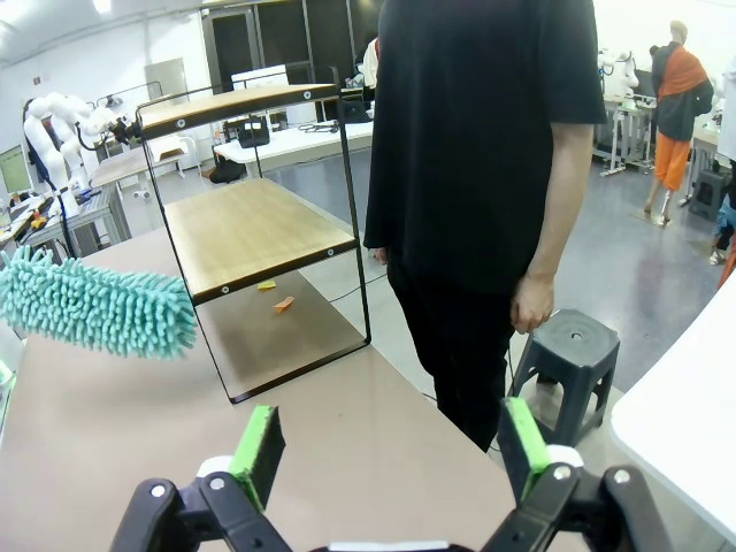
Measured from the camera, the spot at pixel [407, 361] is six feet away.
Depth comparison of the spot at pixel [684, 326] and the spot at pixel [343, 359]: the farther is the spot at pixel [684, 326].
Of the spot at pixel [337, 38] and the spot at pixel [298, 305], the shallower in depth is the spot at pixel [298, 305].
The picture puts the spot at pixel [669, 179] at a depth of seven feet.
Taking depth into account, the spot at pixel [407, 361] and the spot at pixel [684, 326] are five feet apart.
